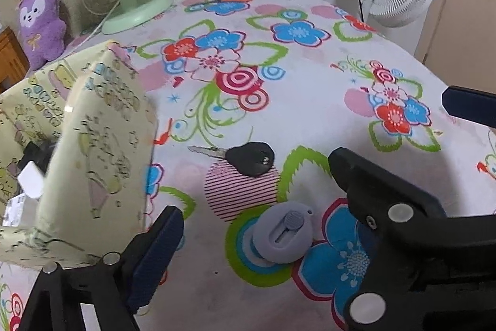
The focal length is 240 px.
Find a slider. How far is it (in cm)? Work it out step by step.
Location: (286, 232)
Edges: (250, 236), (313, 230)
Apparent size = √((313 − 250)² + (236 − 230)²) = 63 px
Real size ≈ 4.1 cm
Depth = focal length × real size ÷ apparent size = 240 × 4.1 ÷ 63 = 15.6 cm
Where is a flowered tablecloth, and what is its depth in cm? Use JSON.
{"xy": [306, 88], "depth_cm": 24.2}
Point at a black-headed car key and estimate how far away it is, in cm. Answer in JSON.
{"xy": [253, 159], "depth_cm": 18.8}
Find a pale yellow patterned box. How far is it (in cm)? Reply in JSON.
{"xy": [108, 143], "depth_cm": 12.4}
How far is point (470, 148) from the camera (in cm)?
18.7
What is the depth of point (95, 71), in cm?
11.9
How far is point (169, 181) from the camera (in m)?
0.18
